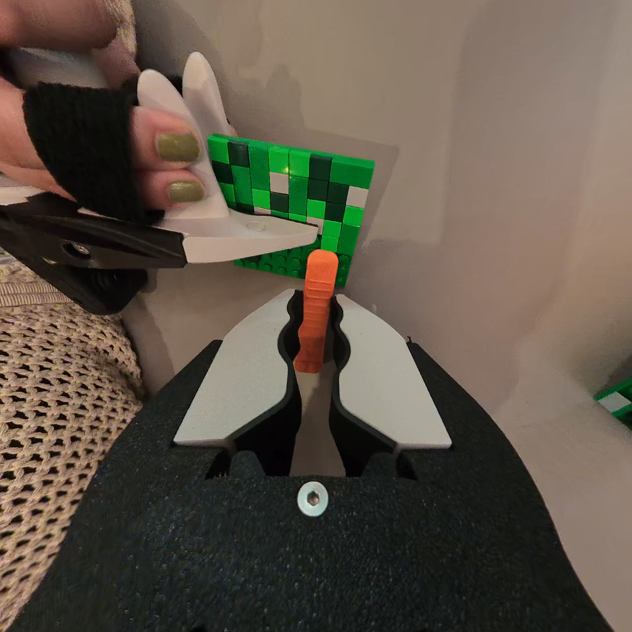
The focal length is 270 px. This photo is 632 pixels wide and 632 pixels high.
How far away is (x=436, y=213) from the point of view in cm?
12.6

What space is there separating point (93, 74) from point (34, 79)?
17 millimetres

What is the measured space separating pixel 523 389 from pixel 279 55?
20.6 centimetres

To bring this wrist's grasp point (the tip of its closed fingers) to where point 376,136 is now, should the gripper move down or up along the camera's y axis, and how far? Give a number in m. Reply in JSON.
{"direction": "up", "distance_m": 0.077}

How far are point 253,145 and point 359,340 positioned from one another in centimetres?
8.3

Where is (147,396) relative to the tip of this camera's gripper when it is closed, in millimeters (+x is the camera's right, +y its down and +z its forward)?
(-152, 82, 95)

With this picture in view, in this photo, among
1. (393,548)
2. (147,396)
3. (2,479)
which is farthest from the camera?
(147,396)

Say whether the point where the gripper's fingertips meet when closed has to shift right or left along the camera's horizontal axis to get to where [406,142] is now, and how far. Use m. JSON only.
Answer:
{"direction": "right", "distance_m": 0.042}

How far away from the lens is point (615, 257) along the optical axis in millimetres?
106

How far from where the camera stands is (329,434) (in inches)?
6.92

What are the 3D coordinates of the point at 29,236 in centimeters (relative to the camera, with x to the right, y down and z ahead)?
(-10.5, -2.9, 9.7)

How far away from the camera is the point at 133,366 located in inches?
8.67

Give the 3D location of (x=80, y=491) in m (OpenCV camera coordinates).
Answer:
(-0.147, 0.110, 0.166)

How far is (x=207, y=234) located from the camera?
103 mm

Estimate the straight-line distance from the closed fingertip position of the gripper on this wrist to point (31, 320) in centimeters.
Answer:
18.1

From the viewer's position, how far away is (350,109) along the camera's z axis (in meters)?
0.13

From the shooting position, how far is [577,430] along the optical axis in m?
0.12

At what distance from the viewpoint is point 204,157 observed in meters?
0.10

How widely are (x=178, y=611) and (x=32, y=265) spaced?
0.18 m

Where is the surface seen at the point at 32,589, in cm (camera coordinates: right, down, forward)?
(-15.3, 14.7, 14.3)

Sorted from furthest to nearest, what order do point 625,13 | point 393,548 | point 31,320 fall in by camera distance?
1. point 31,320
2. point 625,13
3. point 393,548

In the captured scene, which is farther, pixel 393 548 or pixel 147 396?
pixel 147 396

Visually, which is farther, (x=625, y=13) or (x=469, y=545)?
(x=625, y=13)

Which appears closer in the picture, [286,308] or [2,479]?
[286,308]

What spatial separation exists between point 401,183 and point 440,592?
0.458ft

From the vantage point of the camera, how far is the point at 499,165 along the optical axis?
113mm

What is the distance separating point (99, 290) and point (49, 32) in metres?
0.13
